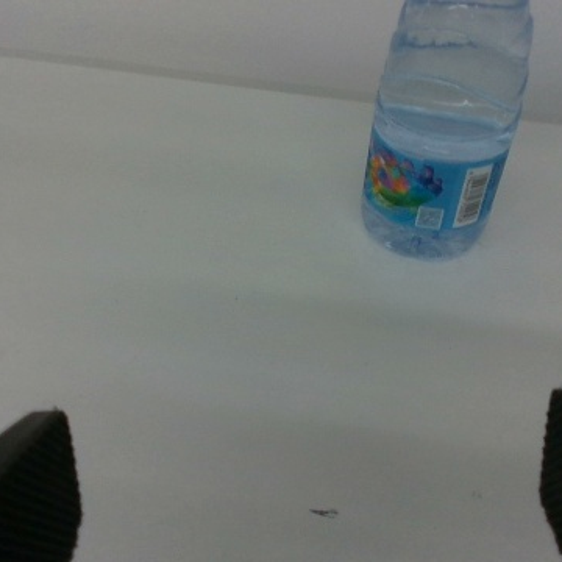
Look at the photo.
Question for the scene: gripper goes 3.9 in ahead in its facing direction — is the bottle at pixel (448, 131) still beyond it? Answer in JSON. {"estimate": true}
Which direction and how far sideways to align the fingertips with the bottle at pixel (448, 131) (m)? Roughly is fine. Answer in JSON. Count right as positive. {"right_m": 0.07}
